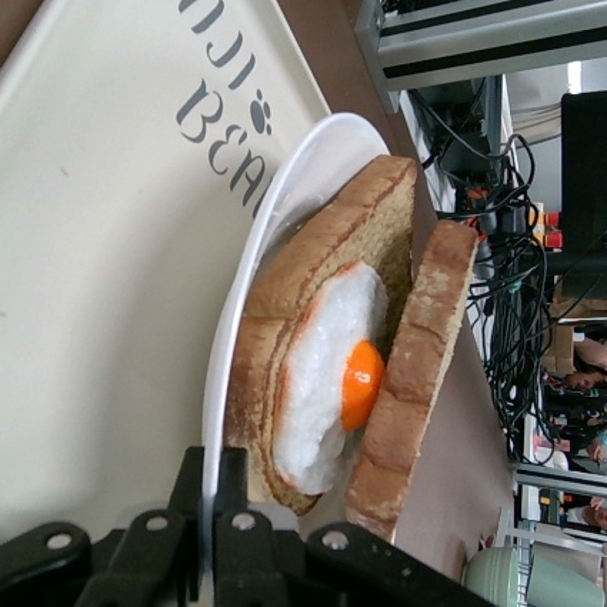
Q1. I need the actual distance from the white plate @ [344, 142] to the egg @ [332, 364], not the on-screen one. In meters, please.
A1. 0.084 m

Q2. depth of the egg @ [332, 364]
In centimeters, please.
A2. 19.3 cm

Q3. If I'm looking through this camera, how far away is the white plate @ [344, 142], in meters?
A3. 0.211 m

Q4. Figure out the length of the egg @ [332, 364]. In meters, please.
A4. 0.085 m

